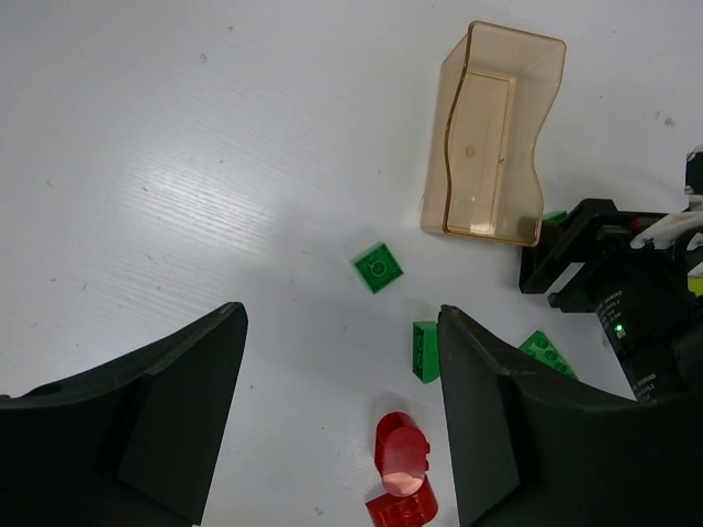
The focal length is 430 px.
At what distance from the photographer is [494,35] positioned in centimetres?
34.5

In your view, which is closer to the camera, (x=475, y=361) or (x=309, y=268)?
(x=475, y=361)

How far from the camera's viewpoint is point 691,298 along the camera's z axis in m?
0.27

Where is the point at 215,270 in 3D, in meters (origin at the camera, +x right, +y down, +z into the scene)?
(-0.113, 0.003, 0.358)

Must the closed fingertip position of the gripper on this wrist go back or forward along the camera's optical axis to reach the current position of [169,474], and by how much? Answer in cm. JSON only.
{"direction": "back", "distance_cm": 5.6}

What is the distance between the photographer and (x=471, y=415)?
3.79 inches

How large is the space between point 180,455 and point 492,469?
0.07m

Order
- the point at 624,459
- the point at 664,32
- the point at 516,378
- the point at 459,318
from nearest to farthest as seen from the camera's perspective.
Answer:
the point at 624,459
the point at 516,378
the point at 459,318
the point at 664,32

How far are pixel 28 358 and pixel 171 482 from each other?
0.33 m

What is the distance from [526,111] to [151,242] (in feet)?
1.14

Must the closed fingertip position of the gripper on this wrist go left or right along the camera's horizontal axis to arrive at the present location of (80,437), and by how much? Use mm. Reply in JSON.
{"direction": "left", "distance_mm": 35}

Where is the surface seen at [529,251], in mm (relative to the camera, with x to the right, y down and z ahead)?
(152, -13, 367)

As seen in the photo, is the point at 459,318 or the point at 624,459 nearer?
the point at 624,459

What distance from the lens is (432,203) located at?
0.38 m

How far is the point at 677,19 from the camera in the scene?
410 mm

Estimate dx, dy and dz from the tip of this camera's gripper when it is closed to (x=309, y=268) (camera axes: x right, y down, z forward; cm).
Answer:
(-3.0, -1.6, 22.1)

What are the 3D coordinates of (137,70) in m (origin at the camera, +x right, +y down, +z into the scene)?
(-0.169, -0.156, 0.338)

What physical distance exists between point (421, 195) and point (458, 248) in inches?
2.32

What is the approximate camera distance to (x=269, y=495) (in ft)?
1.24

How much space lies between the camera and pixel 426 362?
36.3 centimetres

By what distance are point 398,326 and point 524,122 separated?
22.0 centimetres

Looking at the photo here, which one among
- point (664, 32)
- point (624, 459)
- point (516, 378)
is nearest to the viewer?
point (624, 459)

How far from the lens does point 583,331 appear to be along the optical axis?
0.42 meters

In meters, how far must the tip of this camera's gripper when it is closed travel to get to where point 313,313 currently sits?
0.23

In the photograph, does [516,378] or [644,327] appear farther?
[644,327]

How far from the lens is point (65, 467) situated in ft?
0.21

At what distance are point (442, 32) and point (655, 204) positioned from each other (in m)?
0.27
